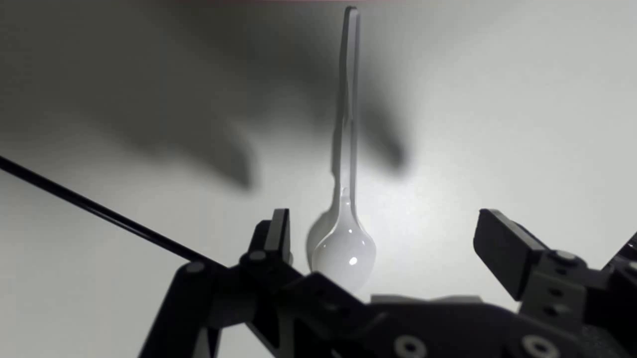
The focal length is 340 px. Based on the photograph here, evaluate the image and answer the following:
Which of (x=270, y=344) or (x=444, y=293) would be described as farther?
(x=444, y=293)

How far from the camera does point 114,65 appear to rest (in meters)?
0.165

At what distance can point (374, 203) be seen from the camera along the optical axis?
0.204 metres

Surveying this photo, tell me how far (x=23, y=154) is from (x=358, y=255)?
18.7 centimetres

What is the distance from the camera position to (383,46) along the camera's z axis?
0.177m

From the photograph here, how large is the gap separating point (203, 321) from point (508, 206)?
7.92 inches

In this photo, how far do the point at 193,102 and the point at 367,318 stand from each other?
140 millimetres

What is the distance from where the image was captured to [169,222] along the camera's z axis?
19.3 cm

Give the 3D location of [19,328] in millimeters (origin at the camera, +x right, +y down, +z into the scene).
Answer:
(-174, 89, 201)

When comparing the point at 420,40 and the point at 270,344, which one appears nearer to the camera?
the point at 270,344

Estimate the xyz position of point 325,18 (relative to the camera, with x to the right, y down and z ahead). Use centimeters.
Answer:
(0.6, -8.0, 17.0)

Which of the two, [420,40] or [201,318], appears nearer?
[201,318]

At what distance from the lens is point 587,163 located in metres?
0.214

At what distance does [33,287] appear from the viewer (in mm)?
195

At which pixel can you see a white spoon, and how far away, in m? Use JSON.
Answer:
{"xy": [346, 209], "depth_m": 0.202}

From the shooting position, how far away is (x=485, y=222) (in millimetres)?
152

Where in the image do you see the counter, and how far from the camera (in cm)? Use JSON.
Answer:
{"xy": [517, 130], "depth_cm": 20.1}

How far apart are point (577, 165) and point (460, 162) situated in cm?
7.8

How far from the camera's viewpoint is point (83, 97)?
168 mm
